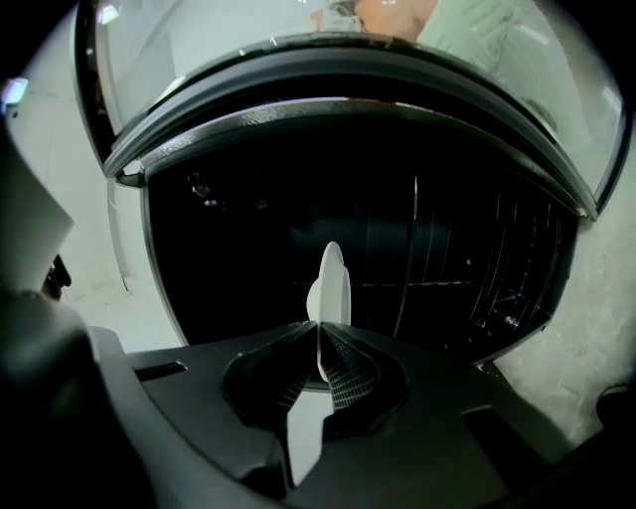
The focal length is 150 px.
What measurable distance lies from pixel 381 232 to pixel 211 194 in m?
0.38

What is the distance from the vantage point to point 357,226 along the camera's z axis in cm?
38.1

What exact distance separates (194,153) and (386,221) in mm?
401

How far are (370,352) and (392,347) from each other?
0.038ft

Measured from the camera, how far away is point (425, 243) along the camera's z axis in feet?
1.26

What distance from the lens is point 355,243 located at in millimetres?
399

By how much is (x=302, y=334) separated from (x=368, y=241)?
34.7cm

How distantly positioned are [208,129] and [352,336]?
0.21m

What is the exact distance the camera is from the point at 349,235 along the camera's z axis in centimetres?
39.3

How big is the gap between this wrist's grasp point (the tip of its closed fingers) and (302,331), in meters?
0.02

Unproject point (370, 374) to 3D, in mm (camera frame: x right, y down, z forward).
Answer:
(26, 61, 61)

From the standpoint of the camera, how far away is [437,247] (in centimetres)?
38.4

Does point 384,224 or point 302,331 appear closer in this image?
point 302,331

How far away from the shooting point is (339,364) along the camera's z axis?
0.268 ft

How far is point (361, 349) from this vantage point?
0.07 metres

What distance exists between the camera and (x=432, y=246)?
38.5 centimetres

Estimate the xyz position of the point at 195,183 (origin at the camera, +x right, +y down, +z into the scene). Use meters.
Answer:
(-0.175, -0.097, 0.166)

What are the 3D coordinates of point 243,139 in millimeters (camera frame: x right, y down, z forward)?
(-74, -110, 118)

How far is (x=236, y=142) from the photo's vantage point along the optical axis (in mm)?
120

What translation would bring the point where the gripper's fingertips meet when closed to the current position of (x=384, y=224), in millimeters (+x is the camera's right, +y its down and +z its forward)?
(178, -126, 265)

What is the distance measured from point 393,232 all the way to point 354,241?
108mm
